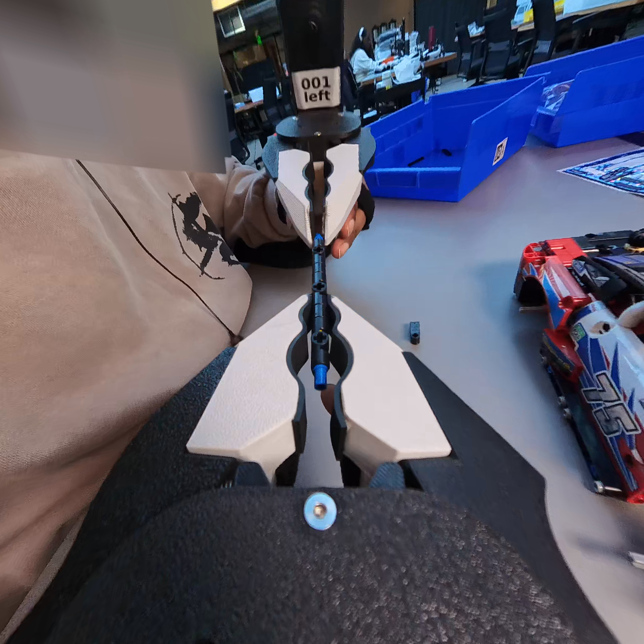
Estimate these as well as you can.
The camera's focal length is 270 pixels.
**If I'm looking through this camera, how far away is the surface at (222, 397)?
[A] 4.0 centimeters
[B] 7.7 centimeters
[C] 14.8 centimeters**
B

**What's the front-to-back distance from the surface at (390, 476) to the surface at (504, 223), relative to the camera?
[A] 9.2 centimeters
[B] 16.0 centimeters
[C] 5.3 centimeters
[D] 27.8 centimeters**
D

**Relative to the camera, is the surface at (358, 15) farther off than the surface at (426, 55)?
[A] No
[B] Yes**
B

